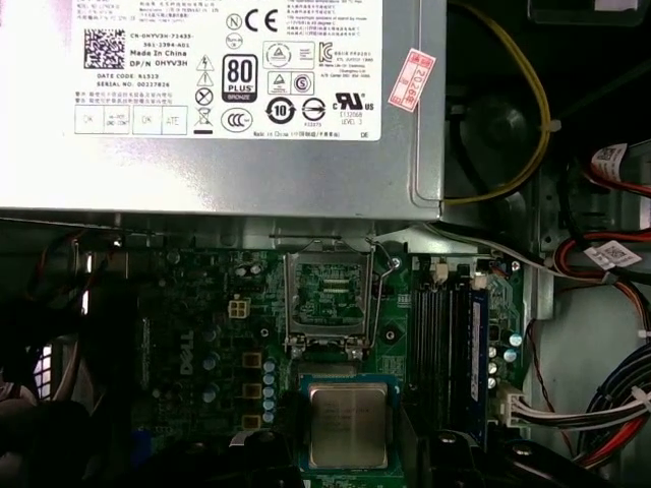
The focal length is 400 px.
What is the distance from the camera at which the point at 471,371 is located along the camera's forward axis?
0.738 feet

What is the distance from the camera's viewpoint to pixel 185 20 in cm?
10.0

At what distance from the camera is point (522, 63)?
0.169 m

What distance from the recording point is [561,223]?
245 mm

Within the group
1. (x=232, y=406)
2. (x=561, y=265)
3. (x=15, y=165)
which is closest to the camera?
(x=15, y=165)

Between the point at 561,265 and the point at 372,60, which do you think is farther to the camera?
the point at 561,265

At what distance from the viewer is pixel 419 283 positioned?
23.9 centimetres

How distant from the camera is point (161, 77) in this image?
0.100 meters

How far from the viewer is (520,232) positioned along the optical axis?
0.825 ft

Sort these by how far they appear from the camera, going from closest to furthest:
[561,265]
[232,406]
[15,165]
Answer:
[15,165], [561,265], [232,406]

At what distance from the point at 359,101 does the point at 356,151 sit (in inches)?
0.50

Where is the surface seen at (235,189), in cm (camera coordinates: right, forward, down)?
(-2.2, 10.0, -1.5)

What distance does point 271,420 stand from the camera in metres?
0.233

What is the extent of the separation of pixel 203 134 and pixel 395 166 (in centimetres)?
4.8

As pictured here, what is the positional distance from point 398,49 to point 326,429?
128mm

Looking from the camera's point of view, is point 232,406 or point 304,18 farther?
point 232,406

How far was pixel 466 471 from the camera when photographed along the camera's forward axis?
0.092 metres

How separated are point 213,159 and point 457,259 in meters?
0.181

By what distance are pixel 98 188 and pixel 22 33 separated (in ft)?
0.141

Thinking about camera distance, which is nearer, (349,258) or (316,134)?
(316,134)

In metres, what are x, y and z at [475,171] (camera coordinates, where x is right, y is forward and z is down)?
(0.094, 0.251, -0.049)

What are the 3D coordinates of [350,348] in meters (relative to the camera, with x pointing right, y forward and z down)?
(0.016, 0.239, 0.059)

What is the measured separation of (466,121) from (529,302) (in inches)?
4.75
